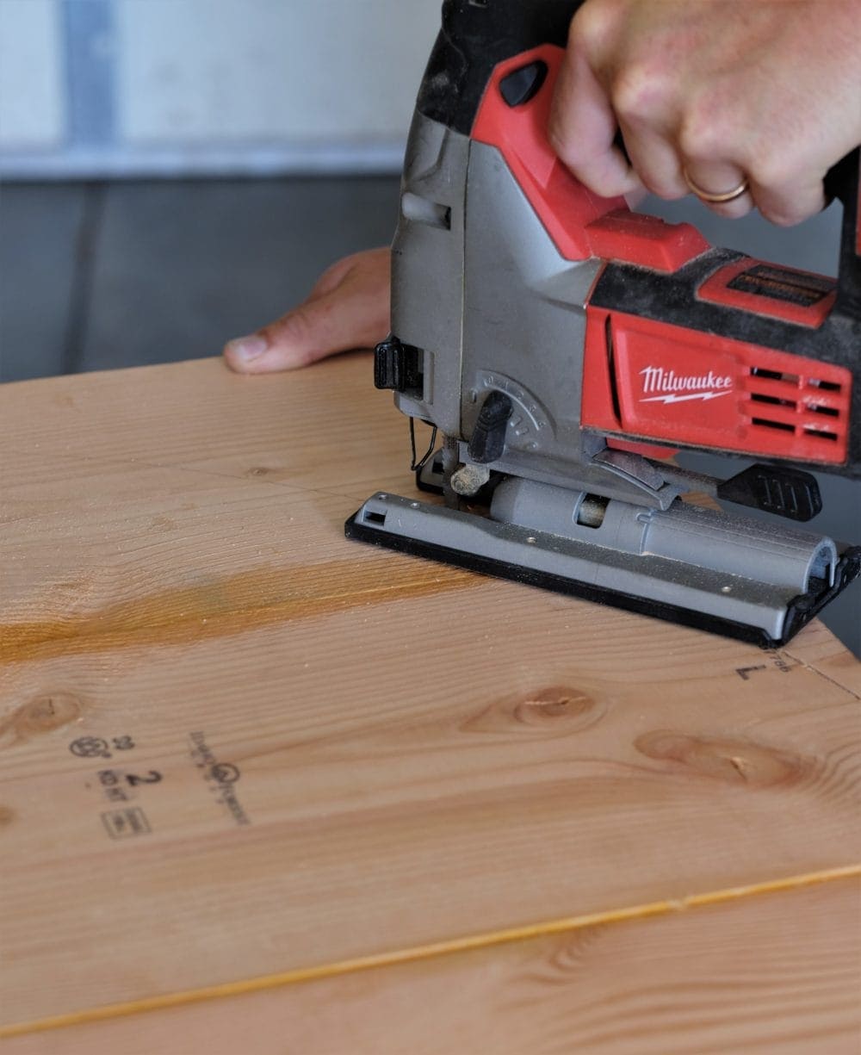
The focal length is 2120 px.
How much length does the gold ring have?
0.019m end to end.

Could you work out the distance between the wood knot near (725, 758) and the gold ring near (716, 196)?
Approximately 0.184m.

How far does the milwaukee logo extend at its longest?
That's around 0.030m.

